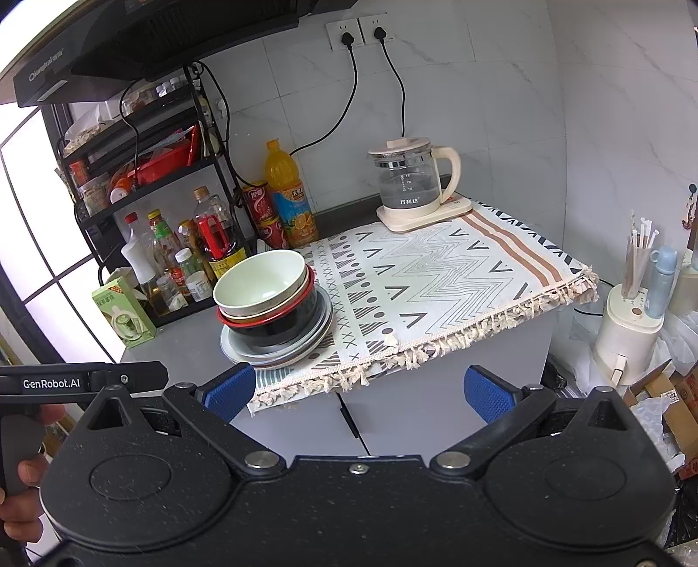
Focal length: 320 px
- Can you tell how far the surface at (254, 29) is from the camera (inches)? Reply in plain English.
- I'd estimate 21.2 in.
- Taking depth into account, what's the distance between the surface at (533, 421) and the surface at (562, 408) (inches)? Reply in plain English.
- roughly 0.7 in
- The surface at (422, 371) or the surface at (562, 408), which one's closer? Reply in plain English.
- The surface at (562, 408), it seems.
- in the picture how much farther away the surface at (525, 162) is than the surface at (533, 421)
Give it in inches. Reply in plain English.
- About 35.6 in further away.
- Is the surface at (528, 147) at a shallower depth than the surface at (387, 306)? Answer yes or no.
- no
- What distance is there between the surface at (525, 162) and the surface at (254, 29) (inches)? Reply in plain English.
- Around 37.1 in.
